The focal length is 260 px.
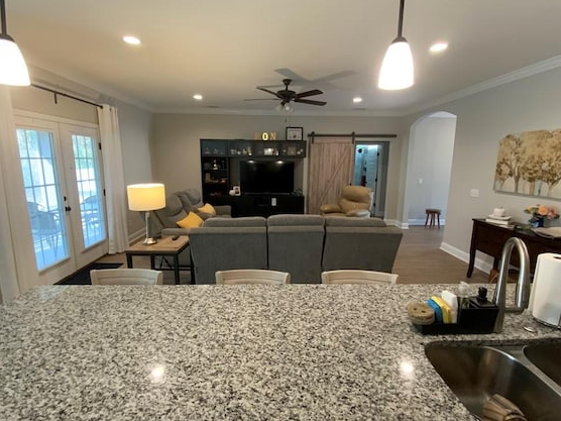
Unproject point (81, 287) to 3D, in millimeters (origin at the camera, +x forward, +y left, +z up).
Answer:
(1415, 1067, -409)

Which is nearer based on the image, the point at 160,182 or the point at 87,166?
the point at 87,166

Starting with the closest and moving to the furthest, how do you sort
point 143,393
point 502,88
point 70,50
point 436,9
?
point 143,393, point 436,9, point 70,50, point 502,88

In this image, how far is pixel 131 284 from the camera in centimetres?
161

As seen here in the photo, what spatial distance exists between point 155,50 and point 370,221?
116 inches

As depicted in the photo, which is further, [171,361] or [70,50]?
[70,50]

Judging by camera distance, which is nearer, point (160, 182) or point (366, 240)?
point (366, 240)

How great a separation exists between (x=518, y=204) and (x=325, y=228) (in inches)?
103

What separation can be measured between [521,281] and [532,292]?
6.7 inches

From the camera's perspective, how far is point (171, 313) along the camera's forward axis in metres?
1.17

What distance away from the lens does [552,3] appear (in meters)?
1.83

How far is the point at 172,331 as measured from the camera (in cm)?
104

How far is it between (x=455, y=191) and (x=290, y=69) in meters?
3.44

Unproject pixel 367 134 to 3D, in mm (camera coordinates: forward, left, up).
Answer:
(6207, -2060, 1794)

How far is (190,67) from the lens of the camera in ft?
10.5

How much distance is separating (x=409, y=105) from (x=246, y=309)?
19.2ft

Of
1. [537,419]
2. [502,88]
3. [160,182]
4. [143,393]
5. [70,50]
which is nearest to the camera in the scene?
[143,393]

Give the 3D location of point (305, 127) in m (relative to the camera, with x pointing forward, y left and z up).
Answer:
(6.23, -0.59, 1.97)

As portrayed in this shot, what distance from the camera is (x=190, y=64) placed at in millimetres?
3101

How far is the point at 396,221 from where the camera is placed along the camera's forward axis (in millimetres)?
6552

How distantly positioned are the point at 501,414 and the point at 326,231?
6.90 feet

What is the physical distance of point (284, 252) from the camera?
2.97m

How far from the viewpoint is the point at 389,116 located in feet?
20.4
